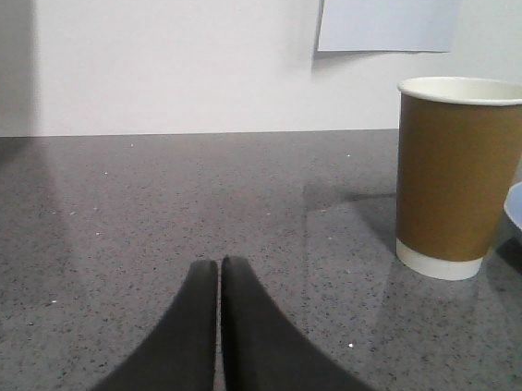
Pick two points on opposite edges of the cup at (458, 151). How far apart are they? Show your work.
Physical span ≈ 14.7 cm
Endpoints: (456, 280), (460, 77)
Apparent span = sqrt((460 - 456)^2 + (280 - 77)^2) = 203 px
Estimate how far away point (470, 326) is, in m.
0.27
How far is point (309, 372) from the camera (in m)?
0.07
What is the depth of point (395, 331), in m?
0.26
